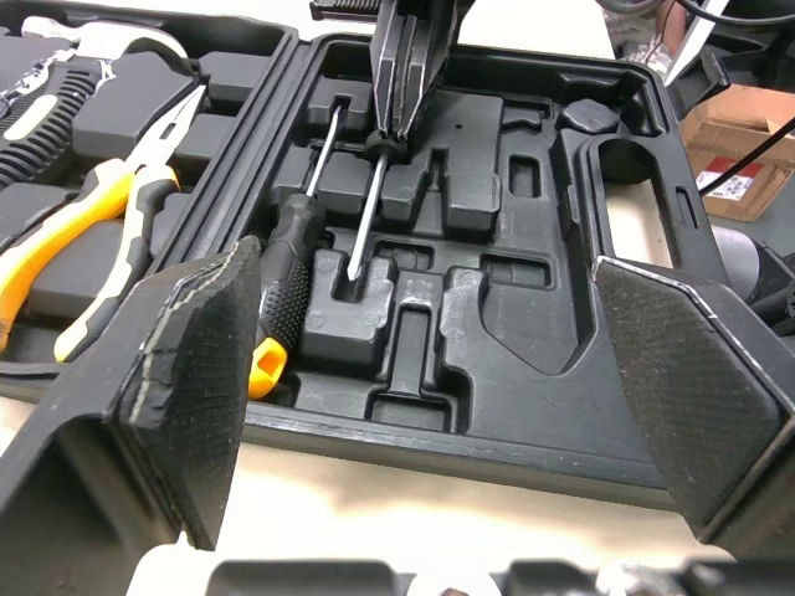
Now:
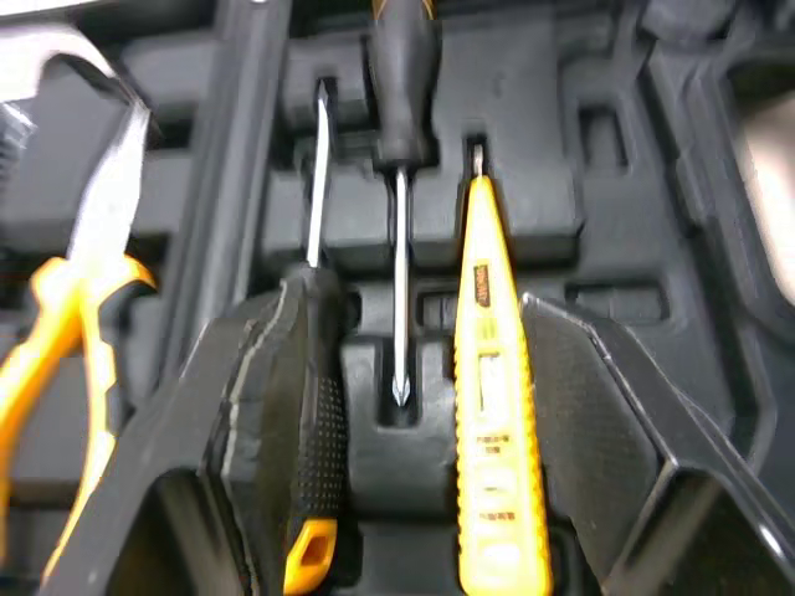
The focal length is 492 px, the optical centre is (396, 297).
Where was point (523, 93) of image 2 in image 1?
[475, 138]
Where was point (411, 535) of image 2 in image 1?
[338, 383]
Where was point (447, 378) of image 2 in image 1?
[389, 280]
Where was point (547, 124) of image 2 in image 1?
[487, 157]
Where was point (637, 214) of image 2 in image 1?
[537, 220]
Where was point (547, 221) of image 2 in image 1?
[477, 204]
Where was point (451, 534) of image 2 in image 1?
[370, 384]
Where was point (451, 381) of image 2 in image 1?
[391, 283]
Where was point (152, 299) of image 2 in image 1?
[179, 187]
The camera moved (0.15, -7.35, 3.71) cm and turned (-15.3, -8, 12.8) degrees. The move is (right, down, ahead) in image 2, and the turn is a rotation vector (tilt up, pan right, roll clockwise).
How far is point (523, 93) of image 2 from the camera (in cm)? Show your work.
Match in image 1: (475, 138)
Lens distortion: small
With the camera's turn undone = (475, 138) rotated by (15.3, 8, -12.8) degrees = (503, -58)
Disparity in y = -58 - 93 = -151 px
Pixels from centre = -58 - 297 = -355 px
Depth = (focal length * move down - pixels from centre * move ahead) / disparity = (492 * (-7.35) - (-355) * 3.71) / (-151) = (-3616.2 - (-1317.05)) / (-151) = -2299.15 / (-151) = 15.2 cm
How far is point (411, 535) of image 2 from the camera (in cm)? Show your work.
Match in image 1: (338, 383)
Lens distortion: small
With the camera's turn undone = (338, 383) rotated by (15.3, 8, -12.8) degrees = (413, 254)
Disparity in y = 254 - 535 = -281 px
Pixels from centre = 254 - 297 = -43 px
Depth = (focal length * move down - pixels from centre * move ahead) / disparity = (492 * (-7.35) - (-43) * 3.71) / (-281) = (-3616.2 - (-159.53)) / (-281) = -3456.67 / (-281) = 12.3 cm
